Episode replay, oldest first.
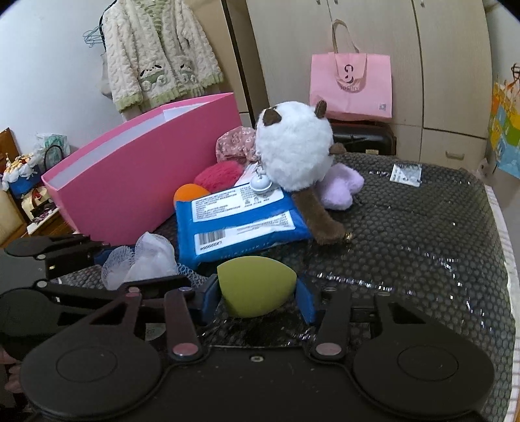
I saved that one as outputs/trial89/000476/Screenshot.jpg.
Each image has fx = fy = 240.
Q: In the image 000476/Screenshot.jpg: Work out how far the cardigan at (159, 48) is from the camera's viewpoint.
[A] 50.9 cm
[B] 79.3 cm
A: B
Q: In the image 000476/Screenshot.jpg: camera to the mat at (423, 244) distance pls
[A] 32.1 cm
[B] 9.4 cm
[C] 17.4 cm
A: C
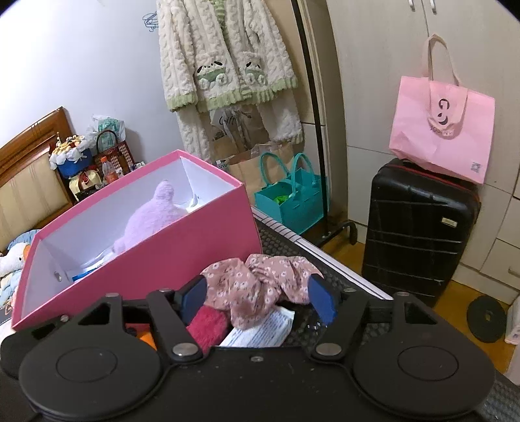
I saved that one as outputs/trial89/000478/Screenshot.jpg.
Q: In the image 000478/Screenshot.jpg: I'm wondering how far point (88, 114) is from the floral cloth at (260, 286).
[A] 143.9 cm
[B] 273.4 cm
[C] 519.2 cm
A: A
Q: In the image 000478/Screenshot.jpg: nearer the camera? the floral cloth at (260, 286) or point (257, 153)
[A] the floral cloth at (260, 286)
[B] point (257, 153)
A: A
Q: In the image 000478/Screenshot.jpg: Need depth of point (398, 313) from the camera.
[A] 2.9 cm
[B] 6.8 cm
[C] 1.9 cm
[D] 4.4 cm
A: B
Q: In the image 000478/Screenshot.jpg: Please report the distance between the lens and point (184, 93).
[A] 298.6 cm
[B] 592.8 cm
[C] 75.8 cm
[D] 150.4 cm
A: C
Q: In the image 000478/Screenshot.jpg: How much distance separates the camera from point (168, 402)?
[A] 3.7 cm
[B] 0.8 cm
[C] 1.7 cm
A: A
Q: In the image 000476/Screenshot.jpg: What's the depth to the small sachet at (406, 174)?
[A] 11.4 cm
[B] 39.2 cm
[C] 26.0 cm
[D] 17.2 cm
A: C
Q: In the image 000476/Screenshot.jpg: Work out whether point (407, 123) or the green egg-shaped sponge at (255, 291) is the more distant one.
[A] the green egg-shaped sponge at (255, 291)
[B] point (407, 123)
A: B
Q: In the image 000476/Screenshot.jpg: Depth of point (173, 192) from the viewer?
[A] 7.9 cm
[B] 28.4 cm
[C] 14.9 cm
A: B
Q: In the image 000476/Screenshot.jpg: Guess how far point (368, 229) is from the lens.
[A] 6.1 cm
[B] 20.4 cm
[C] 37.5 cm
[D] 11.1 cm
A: B
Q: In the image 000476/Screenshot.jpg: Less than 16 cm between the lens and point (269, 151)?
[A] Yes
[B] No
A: B
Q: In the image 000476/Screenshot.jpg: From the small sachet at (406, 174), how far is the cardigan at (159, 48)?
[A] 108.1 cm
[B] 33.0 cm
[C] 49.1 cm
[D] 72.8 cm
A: A
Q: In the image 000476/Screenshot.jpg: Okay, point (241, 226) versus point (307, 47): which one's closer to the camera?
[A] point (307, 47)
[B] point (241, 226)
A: B
